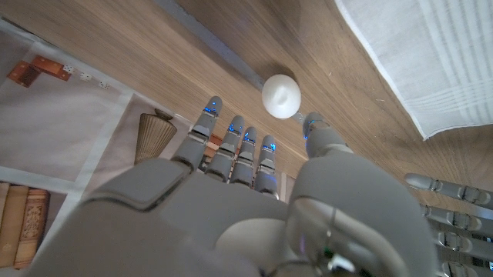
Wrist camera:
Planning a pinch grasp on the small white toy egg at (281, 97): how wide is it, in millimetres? 43 mm
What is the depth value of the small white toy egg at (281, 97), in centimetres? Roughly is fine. 18 cm
